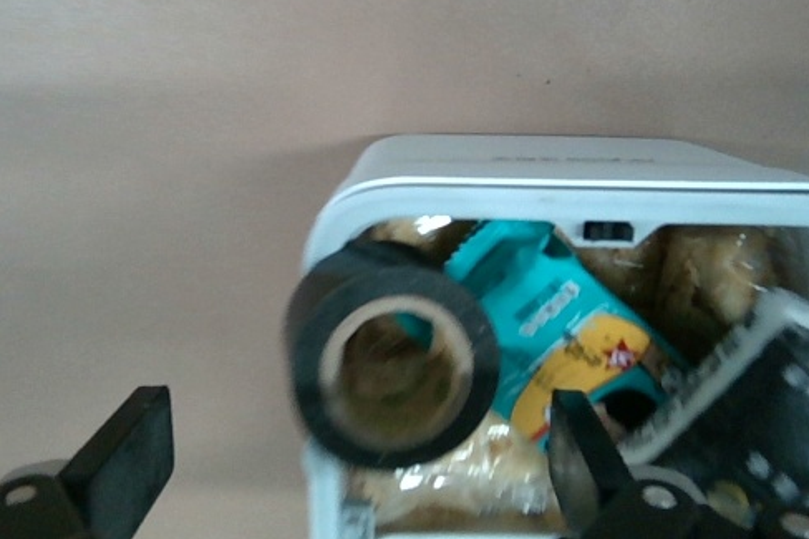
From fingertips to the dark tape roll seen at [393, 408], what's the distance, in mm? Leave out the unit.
16
